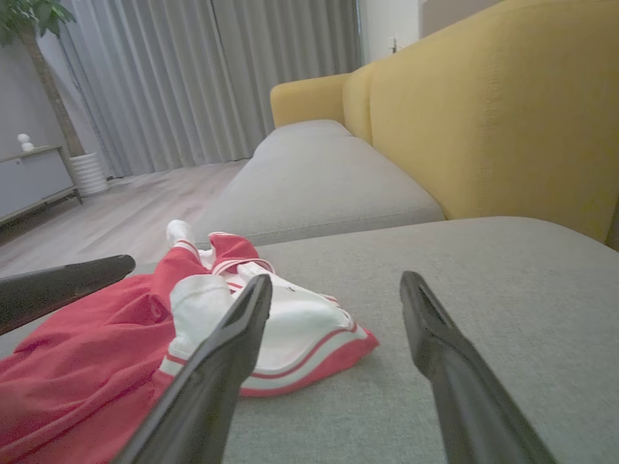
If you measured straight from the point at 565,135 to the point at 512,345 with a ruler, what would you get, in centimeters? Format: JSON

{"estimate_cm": 47.0}

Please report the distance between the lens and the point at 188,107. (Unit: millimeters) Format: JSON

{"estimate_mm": 3536}

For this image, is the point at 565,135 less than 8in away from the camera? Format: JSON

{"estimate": false}

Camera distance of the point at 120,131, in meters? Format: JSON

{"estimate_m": 3.596}

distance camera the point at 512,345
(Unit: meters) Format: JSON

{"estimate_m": 0.221}

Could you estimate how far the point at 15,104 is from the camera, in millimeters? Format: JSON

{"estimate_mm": 2663}

